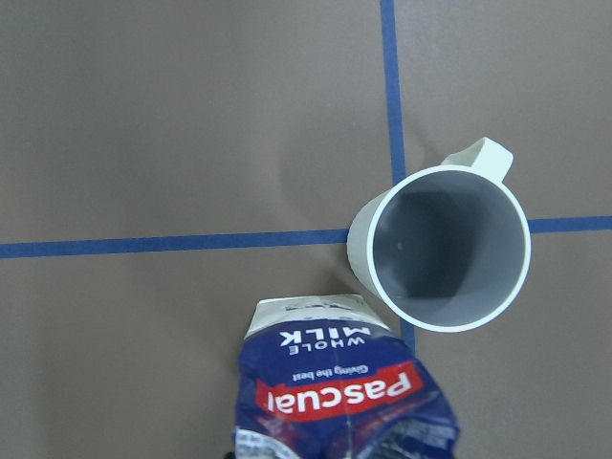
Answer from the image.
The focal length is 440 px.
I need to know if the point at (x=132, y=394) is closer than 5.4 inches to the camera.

No

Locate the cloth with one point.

Not in view

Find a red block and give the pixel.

No red block visible

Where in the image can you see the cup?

(x=447, y=248)

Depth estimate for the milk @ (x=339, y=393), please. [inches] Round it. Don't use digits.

Seven inches

